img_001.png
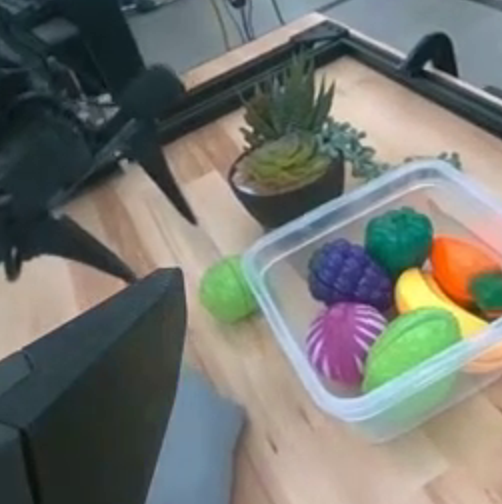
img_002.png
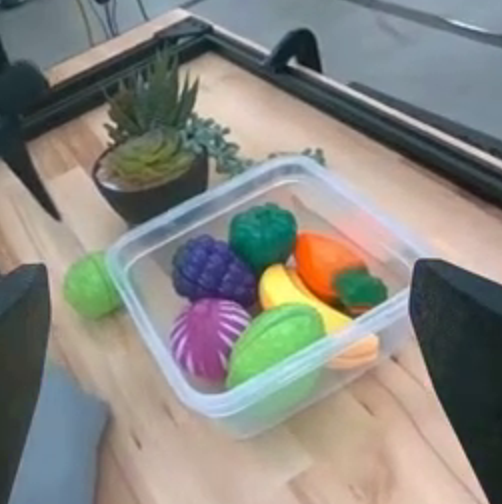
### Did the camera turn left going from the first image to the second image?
no

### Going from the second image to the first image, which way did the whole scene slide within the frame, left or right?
right

